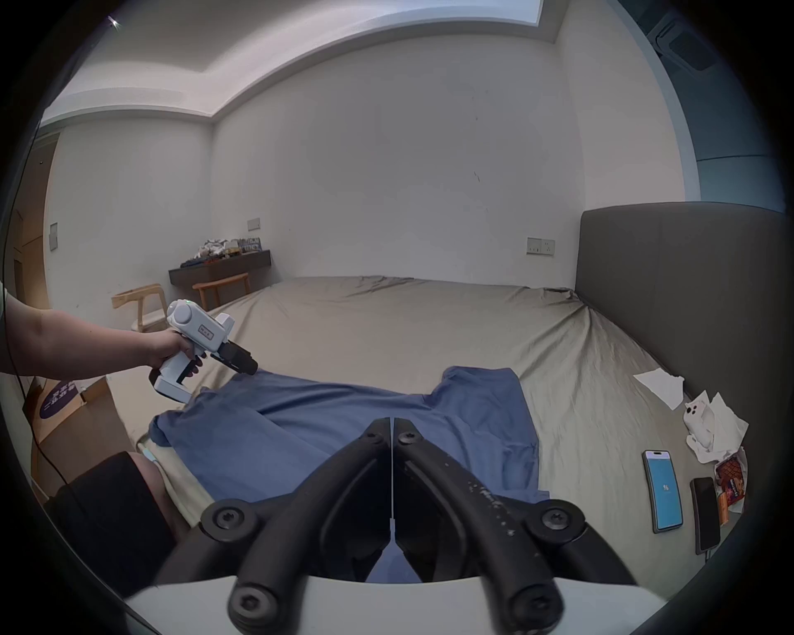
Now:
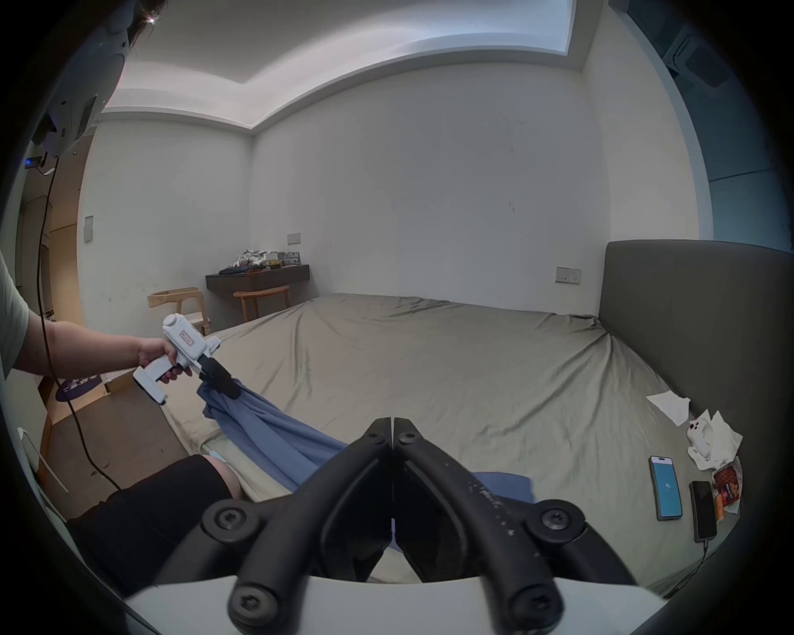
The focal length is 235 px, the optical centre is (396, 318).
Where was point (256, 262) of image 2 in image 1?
[216, 251]
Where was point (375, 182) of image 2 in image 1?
[333, 159]
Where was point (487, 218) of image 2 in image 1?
[450, 189]
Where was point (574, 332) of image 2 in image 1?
[548, 305]
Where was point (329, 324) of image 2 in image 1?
[282, 309]
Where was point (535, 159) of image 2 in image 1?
[502, 127]
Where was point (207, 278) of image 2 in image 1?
[170, 273]
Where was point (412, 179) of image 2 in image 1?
[370, 153]
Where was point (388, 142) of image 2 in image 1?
[346, 117]
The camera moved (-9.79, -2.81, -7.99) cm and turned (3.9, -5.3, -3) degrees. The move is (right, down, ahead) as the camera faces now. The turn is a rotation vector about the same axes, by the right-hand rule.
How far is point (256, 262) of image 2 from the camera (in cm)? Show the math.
Same point in image 1: (216, 251)
Lens distortion: too large to triangulate
Estimated depth: about 181.4 cm
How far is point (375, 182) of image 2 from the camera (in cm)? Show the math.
Same point in image 1: (333, 159)
Lens distortion: too large to triangulate
Estimated depth: about 151.2 cm
